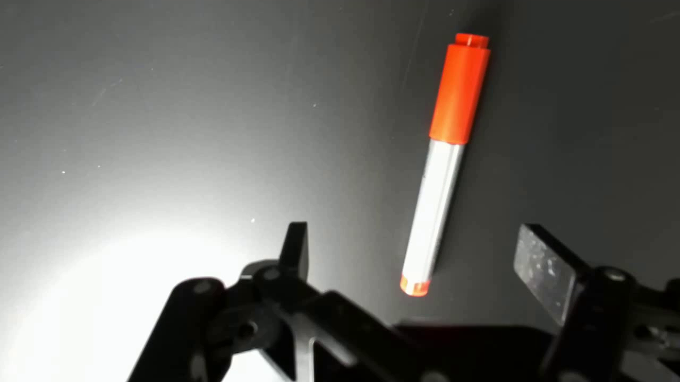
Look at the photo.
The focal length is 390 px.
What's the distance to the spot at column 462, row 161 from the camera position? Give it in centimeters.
20.8 cm
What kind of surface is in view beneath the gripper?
A smooth, dark surface
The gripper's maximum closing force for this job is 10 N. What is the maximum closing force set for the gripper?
10 N
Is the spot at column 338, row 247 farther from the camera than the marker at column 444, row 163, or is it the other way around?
the spot at column 338, row 247
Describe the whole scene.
A white marker with an orange-red cap lies on a smooth, dark surface. The black jaws of a gripper reach in from the bottom of the view. A bright glare lights up the lower left.
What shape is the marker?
Long, thin cylinder
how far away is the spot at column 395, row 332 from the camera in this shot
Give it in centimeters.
8.7 cm
